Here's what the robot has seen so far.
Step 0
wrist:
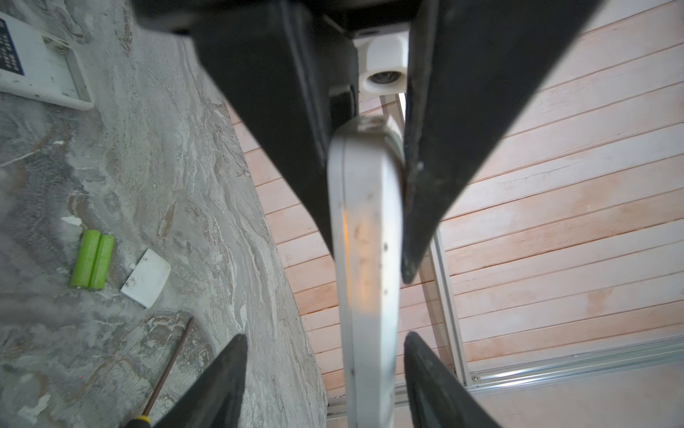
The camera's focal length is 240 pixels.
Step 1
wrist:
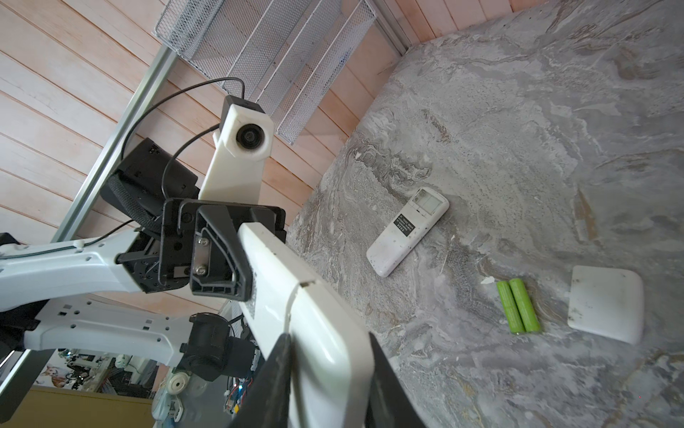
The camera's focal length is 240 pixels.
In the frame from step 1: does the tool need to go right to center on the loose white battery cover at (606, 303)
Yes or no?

Yes.

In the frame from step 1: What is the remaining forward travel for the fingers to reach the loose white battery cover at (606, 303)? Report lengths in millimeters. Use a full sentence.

Moving straight along its axis, the tool tip reaches the level of the loose white battery cover at (606, 303) after 64 mm.

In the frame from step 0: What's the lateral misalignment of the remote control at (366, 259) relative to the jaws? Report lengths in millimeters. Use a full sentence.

To line the gripper up with the remote control at (366, 259), it needs to move 11 mm right.

